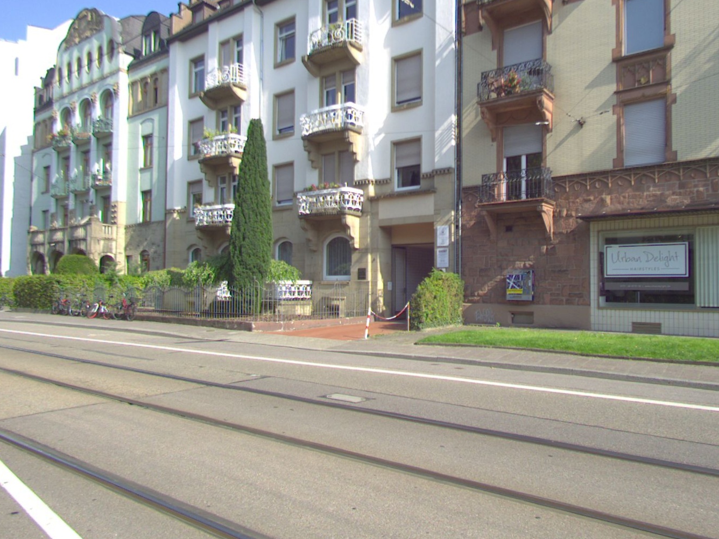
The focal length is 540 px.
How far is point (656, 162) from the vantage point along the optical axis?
1583 cm

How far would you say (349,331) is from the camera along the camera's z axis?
1847 centimetres

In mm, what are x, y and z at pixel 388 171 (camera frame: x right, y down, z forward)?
(1234, -3994, 22380)

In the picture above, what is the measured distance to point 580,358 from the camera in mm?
11336

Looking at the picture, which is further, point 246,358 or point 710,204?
point 710,204

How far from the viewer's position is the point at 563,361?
11.0m

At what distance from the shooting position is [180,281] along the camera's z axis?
2411cm

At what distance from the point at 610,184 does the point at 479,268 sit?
17.2 ft

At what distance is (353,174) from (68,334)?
1204cm

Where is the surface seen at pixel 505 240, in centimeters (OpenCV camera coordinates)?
(521, -99, 1877)

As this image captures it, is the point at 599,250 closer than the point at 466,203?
Yes

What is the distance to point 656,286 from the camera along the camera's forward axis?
50.9ft

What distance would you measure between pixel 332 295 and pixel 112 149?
21644 mm

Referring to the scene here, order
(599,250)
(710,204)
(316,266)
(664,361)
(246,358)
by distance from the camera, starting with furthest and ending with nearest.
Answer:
(316,266)
(599,250)
(710,204)
(246,358)
(664,361)

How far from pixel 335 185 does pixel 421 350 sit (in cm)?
1228

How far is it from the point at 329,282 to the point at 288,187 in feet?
18.0

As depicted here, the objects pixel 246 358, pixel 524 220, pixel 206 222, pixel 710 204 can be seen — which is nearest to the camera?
pixel 246 358

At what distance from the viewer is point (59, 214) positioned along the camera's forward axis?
41.6 meters

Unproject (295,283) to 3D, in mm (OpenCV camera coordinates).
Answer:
(-2608, 581, 22470)

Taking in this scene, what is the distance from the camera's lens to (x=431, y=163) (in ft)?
68.8

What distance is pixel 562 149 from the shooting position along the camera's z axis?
17.6 meters

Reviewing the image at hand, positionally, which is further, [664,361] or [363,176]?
[363,176]

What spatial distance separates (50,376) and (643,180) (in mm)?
15923
